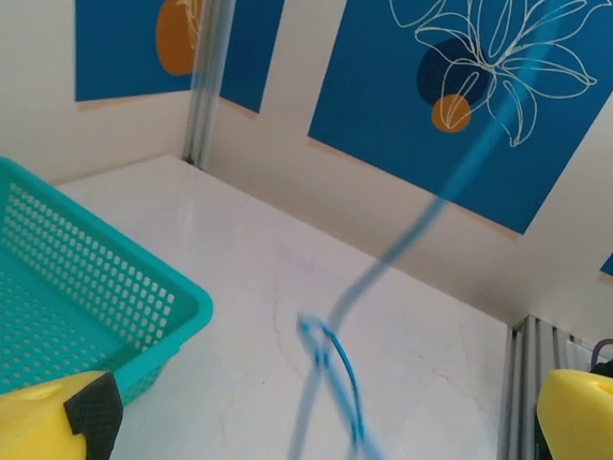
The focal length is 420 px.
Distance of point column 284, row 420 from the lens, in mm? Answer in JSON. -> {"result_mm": 414}
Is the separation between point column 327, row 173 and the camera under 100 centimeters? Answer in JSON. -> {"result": true}
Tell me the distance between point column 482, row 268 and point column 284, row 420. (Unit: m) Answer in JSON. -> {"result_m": 0.467}
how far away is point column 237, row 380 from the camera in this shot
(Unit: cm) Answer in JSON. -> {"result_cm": 44.1}
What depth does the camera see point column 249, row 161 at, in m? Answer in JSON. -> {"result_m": 0.872}
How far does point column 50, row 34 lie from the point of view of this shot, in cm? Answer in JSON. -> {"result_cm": 55.0}
